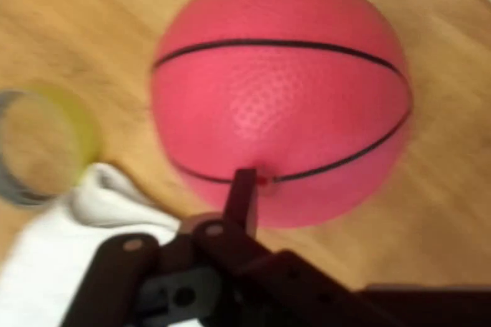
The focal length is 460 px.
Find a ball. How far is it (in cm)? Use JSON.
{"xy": [279, 94], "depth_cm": 15.5}
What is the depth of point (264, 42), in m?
0.15
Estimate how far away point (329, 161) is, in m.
0.16
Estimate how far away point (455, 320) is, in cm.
8.7
